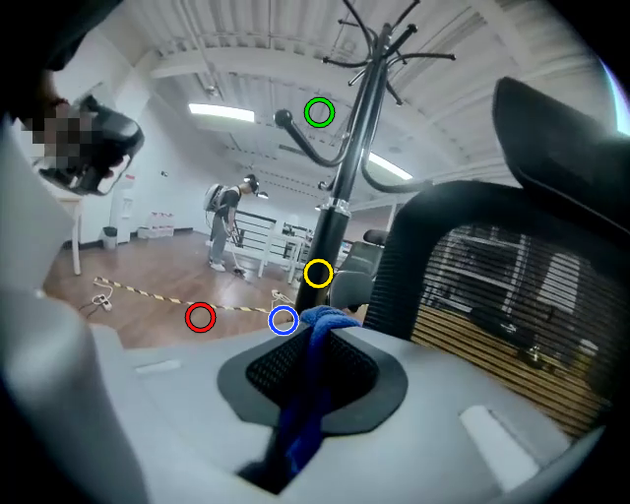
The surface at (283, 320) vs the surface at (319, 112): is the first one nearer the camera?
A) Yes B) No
A) Yes
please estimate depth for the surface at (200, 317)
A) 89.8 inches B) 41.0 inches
B) 41.0 inches
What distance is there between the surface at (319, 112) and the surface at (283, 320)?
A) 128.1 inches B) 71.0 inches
A) 128.1 inches
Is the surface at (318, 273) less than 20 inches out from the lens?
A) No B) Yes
B) Yes
